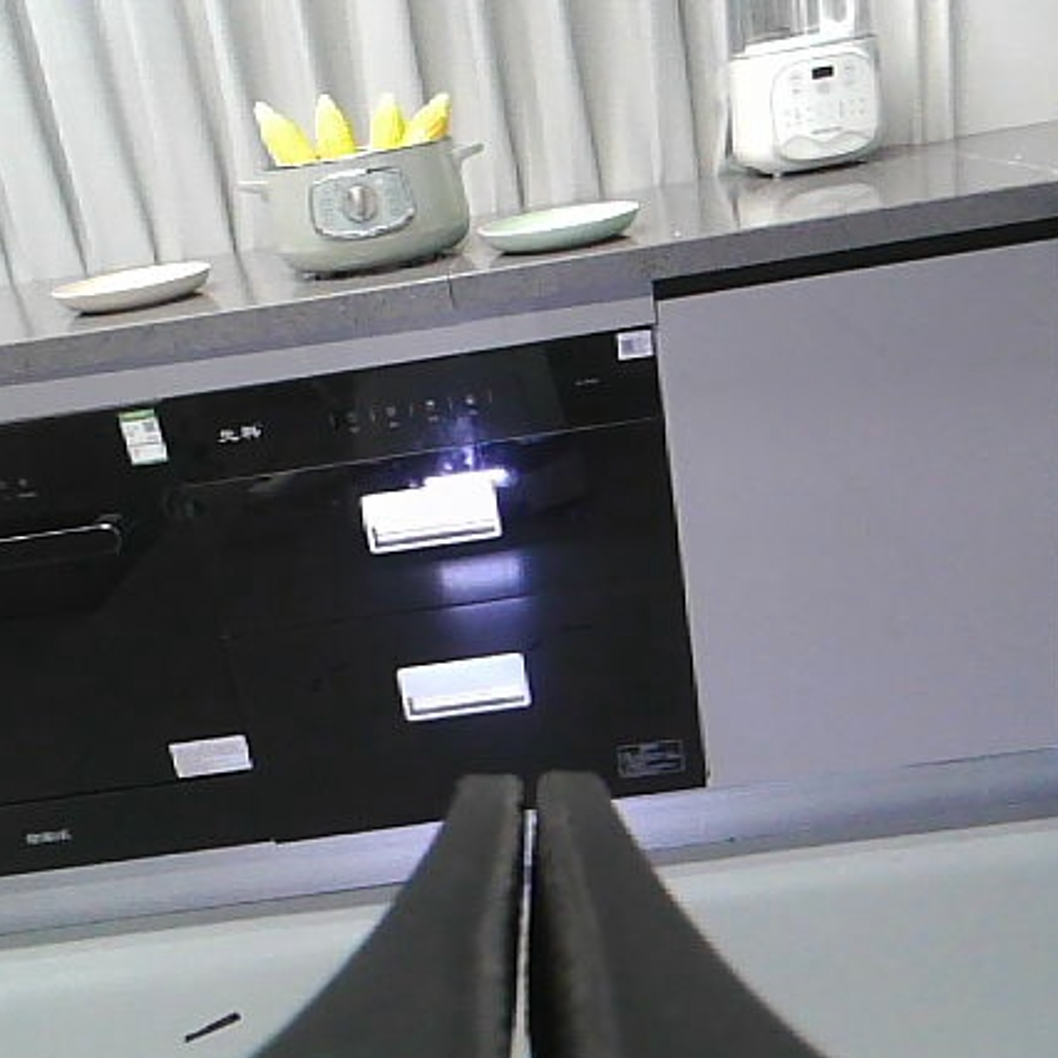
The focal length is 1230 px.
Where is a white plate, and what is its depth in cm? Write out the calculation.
Location: (152, 284)
Endpoints: (62, 302), (206, 273)
Apparent span = √((206 - 62)² + (302 - 273)²) = 147 px
Real span ≈ 17.2 cm
Distance from the camera = focal length · real span / apparent span = 1230 · 17.2 / 147 = 143.9 cm
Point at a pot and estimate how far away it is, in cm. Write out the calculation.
Location: (368, 209)
Endpoints: (274, 227), (462, 193)
Apparent span = √((462 - 274)² + (227 - 193)²) = 191 px
Real span ≈ 23.1 cm
Distance from the camera = focal length · real span / apparent span = 1230 · 23.1 / 191 = 148.8 cm
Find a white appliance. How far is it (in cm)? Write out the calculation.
Location: (805, 55)
Endpoints: (731, 86), (877, 86)
Apparent span = 877 - 731 = 146 px
Real span ≈ 20.4 cm
Distance from the camera = focal length · real span / apparent span = 1230 · 20.4 / 146 = 171.9 cm
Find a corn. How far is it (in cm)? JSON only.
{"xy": [286, 142], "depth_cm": 153.2}
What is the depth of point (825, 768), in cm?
163.0
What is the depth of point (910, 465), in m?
1.465
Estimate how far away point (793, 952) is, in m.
1.469
